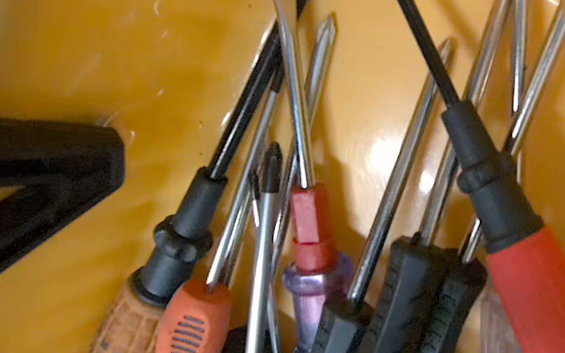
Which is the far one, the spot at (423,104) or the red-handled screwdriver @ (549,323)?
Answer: The spot at (423,104) is further.
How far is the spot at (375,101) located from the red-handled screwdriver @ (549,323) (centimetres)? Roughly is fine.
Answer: That's roughly 8 cm.
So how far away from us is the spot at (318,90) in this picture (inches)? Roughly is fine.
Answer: 7 in or so.
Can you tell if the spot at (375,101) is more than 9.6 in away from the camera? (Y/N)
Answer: N
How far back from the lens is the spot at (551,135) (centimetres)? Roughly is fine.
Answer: I'd say 13 cm.
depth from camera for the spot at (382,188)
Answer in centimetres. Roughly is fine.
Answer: Looks like 16 cm.
